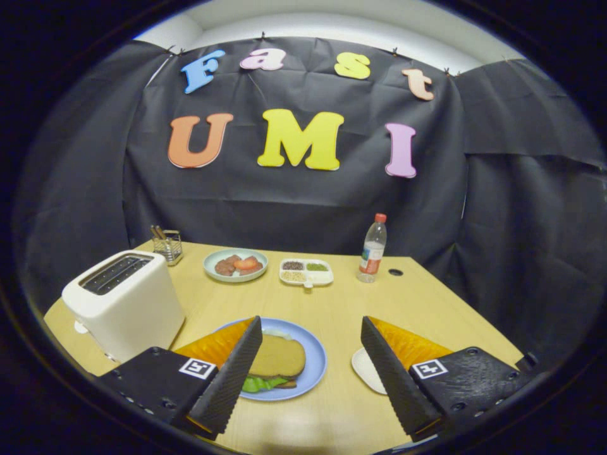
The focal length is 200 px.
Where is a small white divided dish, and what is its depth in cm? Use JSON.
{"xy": [327, 275], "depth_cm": 60.7}
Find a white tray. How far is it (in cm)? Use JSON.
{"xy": [365, 370], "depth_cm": 26.2}
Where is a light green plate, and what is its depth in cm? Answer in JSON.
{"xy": [212, 265], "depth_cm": 57.9}
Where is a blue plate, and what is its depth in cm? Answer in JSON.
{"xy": [313, 354], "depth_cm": 28.7}
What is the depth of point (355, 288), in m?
0.564
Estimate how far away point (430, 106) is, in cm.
77.2
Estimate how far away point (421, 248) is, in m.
0.989
